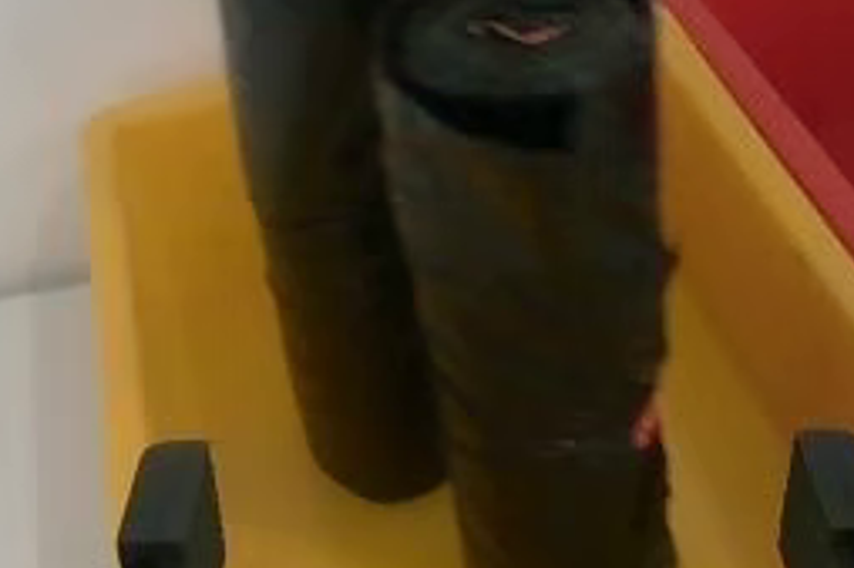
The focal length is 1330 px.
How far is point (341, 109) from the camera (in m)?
0.273
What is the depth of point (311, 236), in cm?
29.8
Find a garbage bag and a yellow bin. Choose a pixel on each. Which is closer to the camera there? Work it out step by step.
Garbage bag: pixel (536, 314), depth ~ 24.3 cm
Yellow bin: pixel (764, 297), depth ~ 35.8 cm
Compare the depths: 24.3 < 35.8
Answer: garbage bag
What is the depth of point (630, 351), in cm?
25.6
